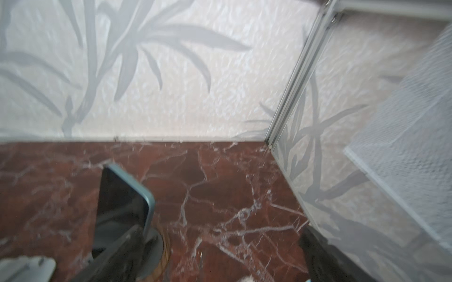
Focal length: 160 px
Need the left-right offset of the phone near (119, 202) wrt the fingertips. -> left by 10.2 centimetres
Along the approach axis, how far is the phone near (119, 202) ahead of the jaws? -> 6.0 centimetres
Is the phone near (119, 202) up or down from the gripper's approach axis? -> down
